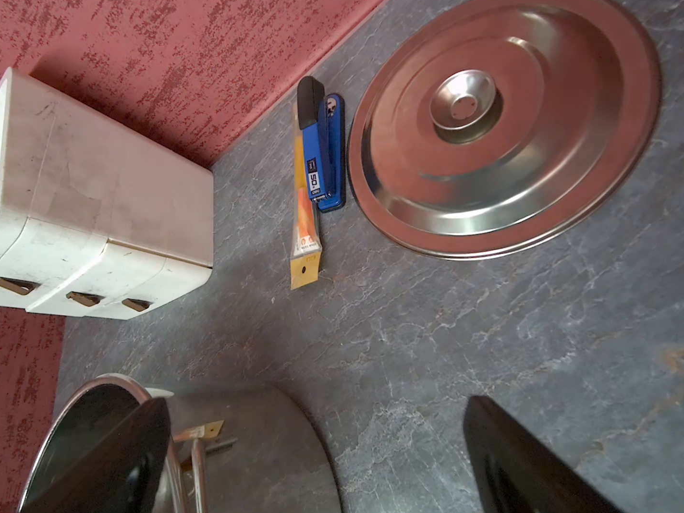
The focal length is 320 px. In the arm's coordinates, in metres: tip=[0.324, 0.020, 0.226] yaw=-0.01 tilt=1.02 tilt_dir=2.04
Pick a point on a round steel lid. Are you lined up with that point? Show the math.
Round steel lid: pixel (507, 110)
Going straight down, the gripper lands at: (480, 393)
Error right in the picture ≈ 0.065 m
Error up in the picture ≈ 0.214 m
Picture right, in the arm's axes = (cos(yaw), sin(yaw)) = (cos(-0.01), sin(-0.01)) = (1.000, -0.010)
Picture up, in the arm's axes = (-sin(yaw), cos(yaw)) = (0.010, 1.000)
Move = error right × picture right + error up × picture up = 0.065 × (1.000, -0.010) + 0.214 × (0.010, 1.000) = (0.067, 0.213) m
New position = tip + move = (0.324, 0.020) + (0.067, 0.213) = (0.391, 0.233) m
Length of the move = √(0.067² + 0.213²) = 0.223 m
Lined up (within 0.02 m)? 0.223 ≥ 0.02, so no
